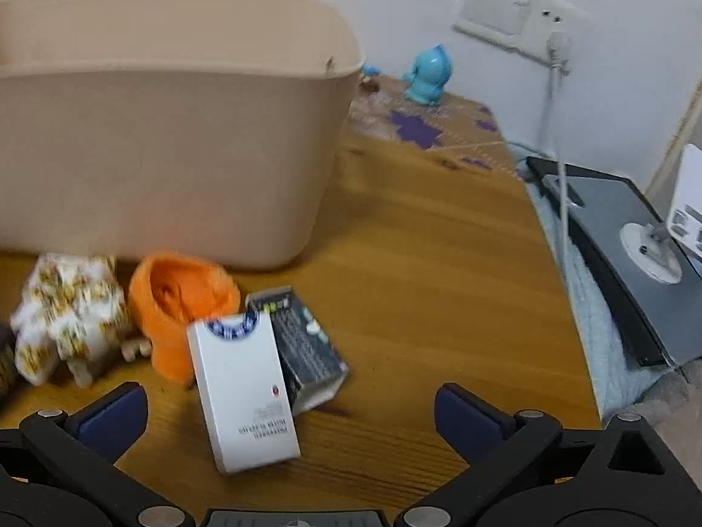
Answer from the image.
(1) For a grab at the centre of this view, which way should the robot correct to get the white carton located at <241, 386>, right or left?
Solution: left
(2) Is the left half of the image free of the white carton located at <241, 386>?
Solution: no
